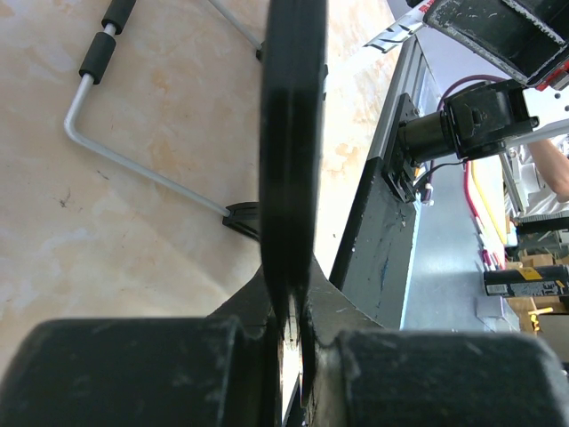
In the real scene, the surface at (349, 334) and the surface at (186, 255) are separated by 178 mm, point to point.
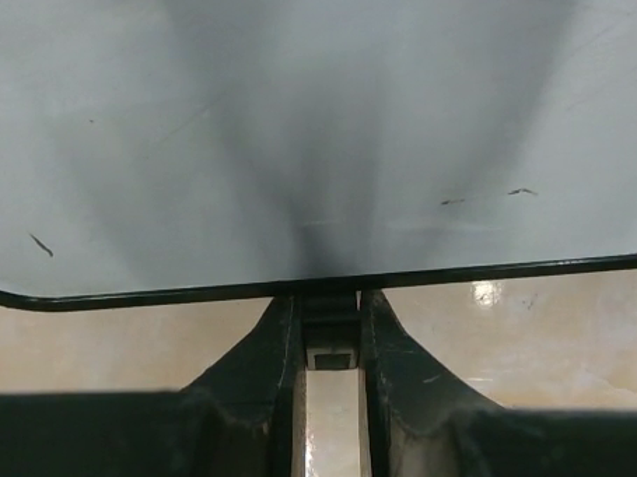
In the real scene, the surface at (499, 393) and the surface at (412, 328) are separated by 37 mm, point to point.
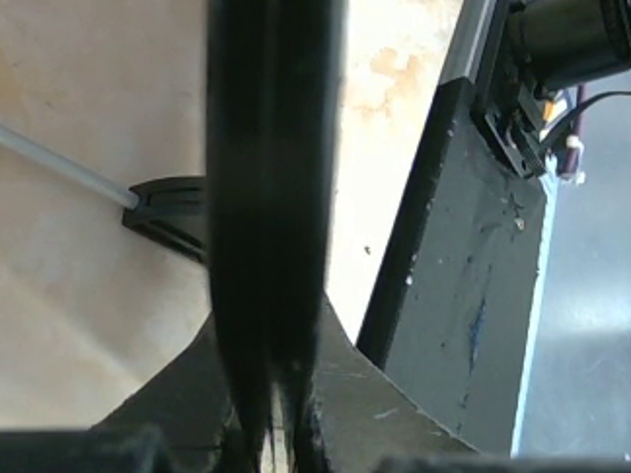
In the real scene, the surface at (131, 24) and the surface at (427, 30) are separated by 222 mm, point to point.
